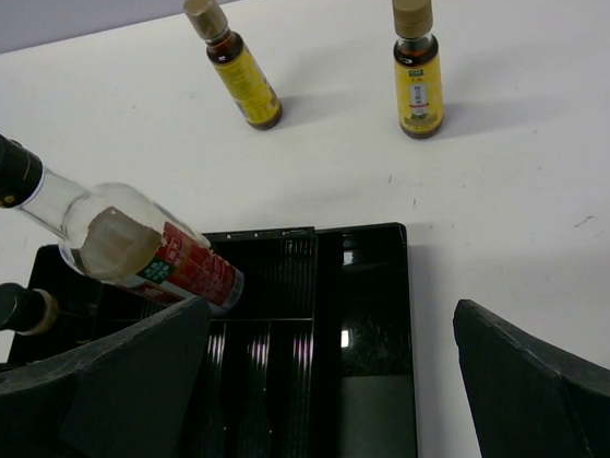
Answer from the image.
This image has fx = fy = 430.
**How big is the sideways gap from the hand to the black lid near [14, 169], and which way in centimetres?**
Approximately 14.9 centimetres to the left.

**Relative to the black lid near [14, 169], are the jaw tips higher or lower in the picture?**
The jaw tips are lower in the picture.

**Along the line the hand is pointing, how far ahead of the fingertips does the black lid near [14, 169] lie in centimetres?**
7.4 centimetres or so.

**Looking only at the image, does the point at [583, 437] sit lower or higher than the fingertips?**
The point at [583, 437] is lower in the image.

